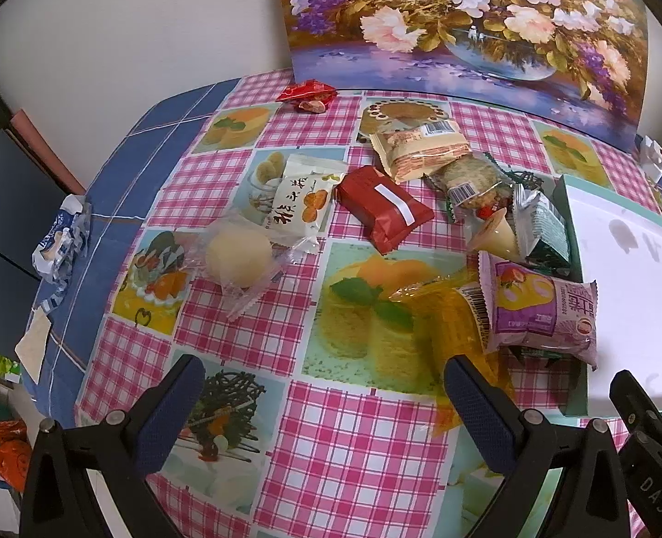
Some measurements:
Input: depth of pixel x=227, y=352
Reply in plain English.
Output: Seen from the camera, pixel x=227, y=352 lies at a depth of 8.5 inches.
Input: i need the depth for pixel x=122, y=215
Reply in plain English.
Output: Along the camera's viewing axis, pixel x=122, y=215 is 13.2 inches out.
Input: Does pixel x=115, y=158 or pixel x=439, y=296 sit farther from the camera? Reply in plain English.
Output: Between pixel x=115, y=158 and pixel x=439, y=296, the greater distance from the camera belongs to pixel x=115, y=158.
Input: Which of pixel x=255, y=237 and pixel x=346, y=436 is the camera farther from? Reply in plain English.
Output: Seen from the camera, of pixel x=255, y=237 and pixel x=346, y=436 the further one is pixel x=255, y=237.
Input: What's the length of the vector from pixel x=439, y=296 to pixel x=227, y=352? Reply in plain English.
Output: The actual distance between pixel x=439, y=296 and pixel x=227, y=352 is close to 6.7 inches.
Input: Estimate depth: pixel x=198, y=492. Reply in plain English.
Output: The image puts pixel x=198, y=492 at a depth of 6.2 inches.
